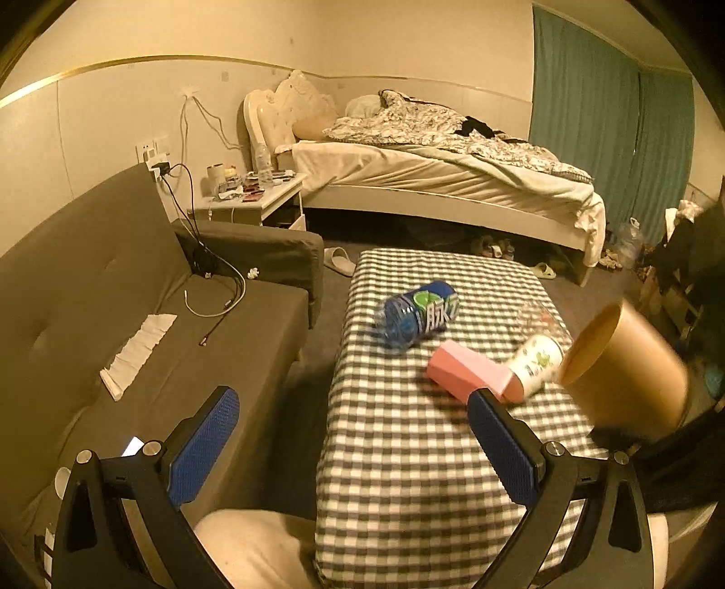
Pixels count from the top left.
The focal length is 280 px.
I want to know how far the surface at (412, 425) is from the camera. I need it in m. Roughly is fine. 0.29
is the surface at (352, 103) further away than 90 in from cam no
